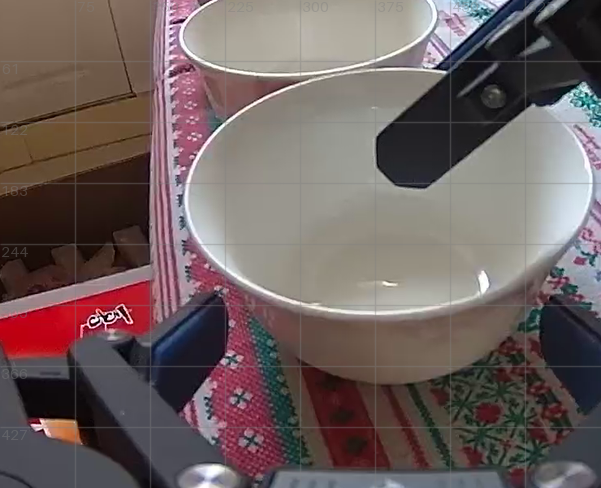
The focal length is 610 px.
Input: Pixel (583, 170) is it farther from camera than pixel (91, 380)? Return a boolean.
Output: True
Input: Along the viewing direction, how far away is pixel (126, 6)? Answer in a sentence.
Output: From the viewpoint of this photo, pixel (126, 6) is 114.0 centimetres away.
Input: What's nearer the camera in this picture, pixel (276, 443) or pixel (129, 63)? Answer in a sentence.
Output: Between pixel (129, 63) and pixel (276, 443), the nearer to the camera turns out to be pixel (276, 443).
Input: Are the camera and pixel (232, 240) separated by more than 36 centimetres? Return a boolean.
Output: False
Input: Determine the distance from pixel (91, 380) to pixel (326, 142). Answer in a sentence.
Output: The segment joining pixel (91, 380) and pixel (326, 142) has a length of 13.0 centimetres.
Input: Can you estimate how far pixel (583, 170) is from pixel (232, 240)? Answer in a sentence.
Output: The vector from pixel (232, 240) to pixel (583, 170) has a length of 9.9 centimetres.
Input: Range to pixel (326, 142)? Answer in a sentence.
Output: Pixel (326, 142) lies at roughly 20.0 centimetres from the camera.
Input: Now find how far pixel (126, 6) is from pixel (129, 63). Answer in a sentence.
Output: The Euclidean distance from pixel (129, 63) to pixel (126, 6) measures 12.9 centimetres.
